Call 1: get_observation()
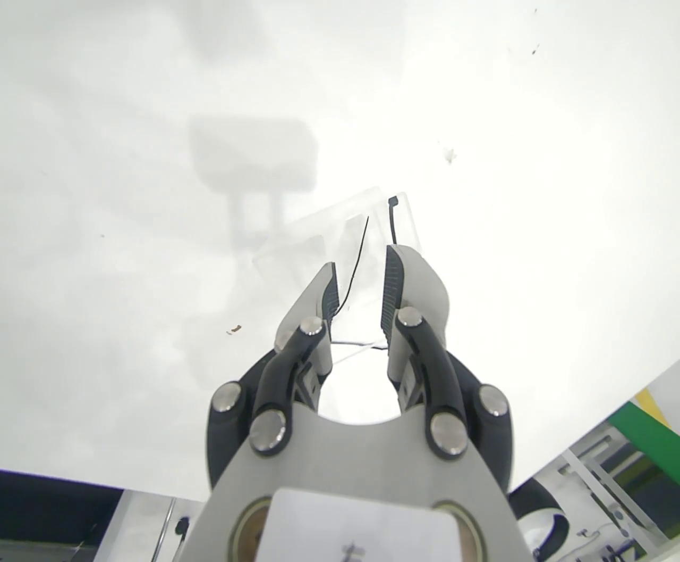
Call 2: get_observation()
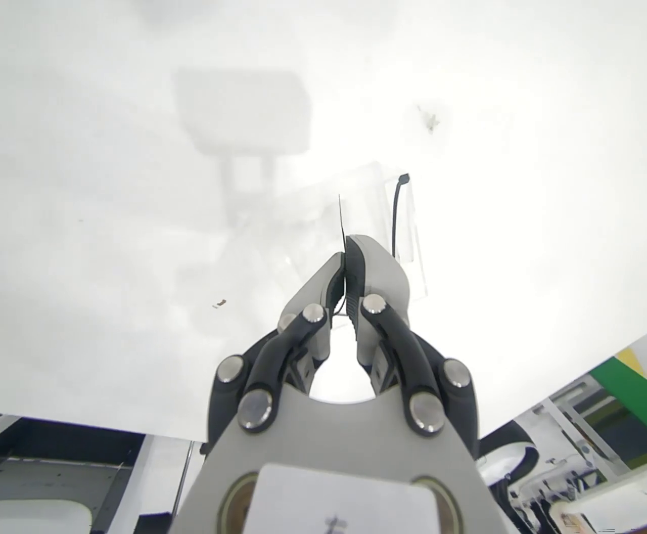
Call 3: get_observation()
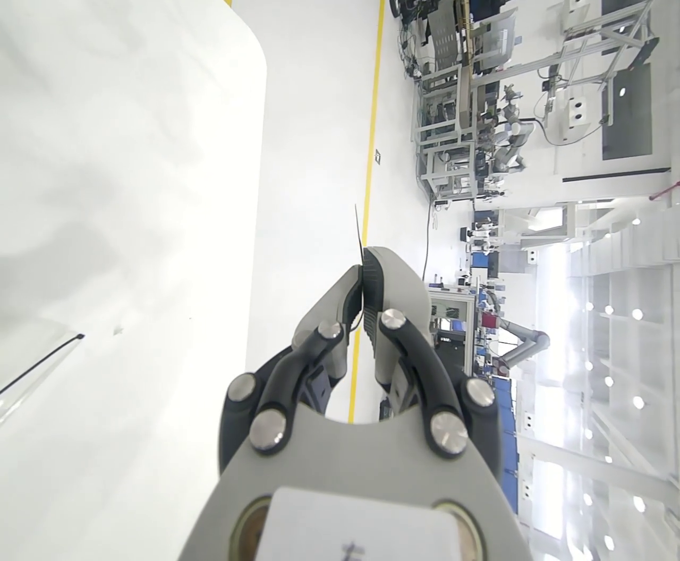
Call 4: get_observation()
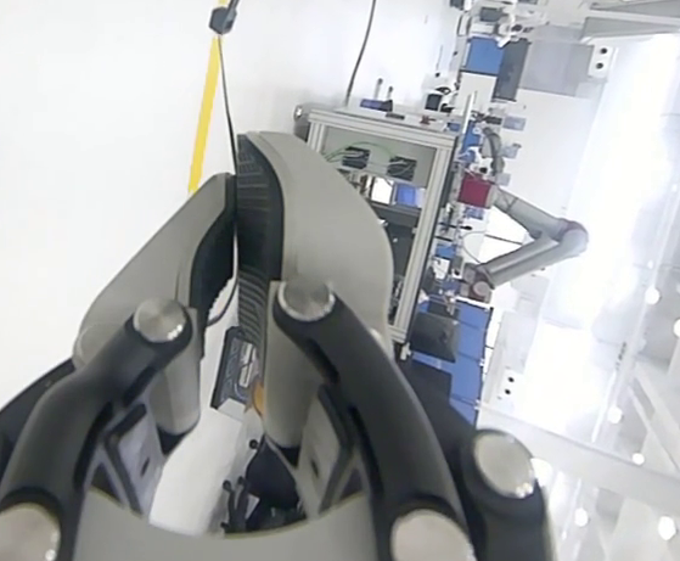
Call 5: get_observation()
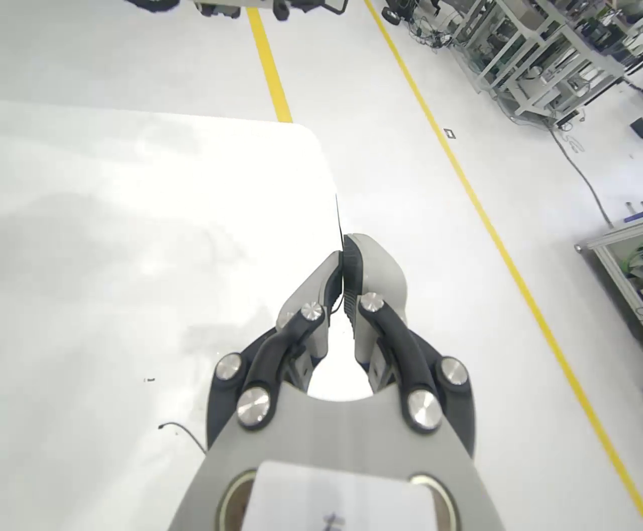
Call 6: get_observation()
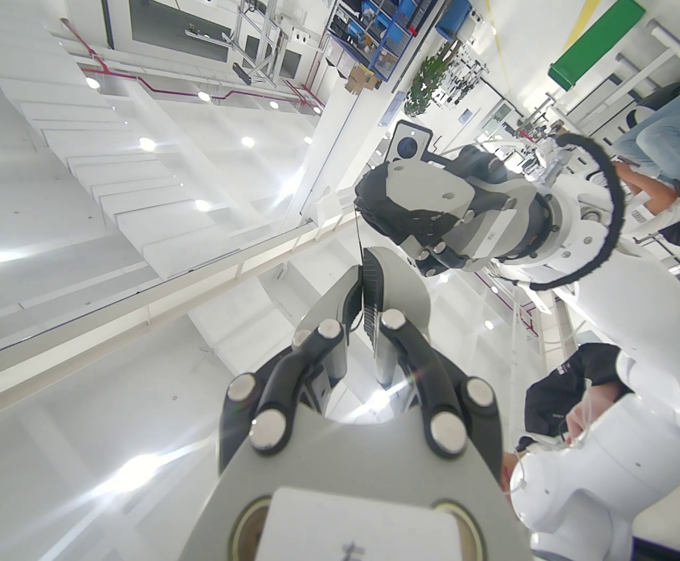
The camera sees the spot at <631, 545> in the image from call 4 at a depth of 6807 millimetres.
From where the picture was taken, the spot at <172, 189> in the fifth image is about 396 millimetres away.
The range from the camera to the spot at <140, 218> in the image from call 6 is 3534 millimetres.
